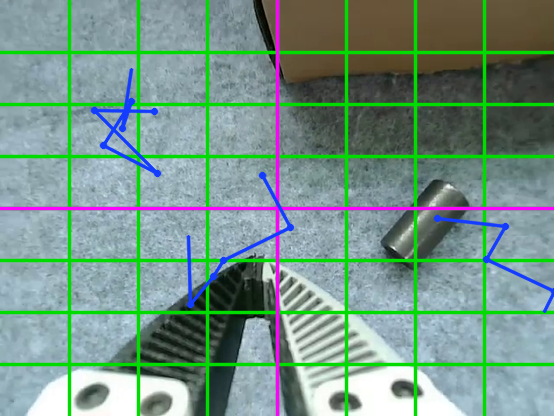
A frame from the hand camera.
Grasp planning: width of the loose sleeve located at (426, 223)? 0.6 inches.
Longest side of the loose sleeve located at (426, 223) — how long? 1.4 inches.
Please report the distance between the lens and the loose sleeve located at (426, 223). 5.9 inches.
